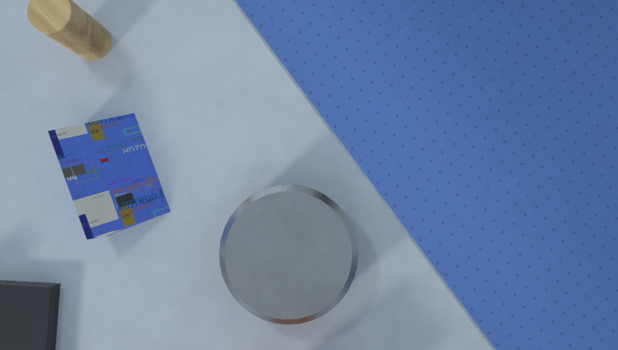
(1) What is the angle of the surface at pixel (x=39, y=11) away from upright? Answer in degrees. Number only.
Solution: 90
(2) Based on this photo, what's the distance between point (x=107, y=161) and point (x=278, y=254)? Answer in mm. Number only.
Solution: 128
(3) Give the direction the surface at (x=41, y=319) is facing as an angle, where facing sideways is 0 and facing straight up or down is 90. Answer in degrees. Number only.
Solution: 90
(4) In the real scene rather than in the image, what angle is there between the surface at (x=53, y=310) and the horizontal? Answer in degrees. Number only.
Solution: 89
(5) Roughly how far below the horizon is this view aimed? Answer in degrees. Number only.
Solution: 87
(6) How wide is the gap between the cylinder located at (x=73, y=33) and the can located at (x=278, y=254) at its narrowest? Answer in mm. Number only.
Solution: 140
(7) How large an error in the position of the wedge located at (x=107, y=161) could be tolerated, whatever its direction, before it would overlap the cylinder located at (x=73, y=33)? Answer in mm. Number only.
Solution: 43
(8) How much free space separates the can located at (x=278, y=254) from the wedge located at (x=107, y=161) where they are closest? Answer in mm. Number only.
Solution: 42
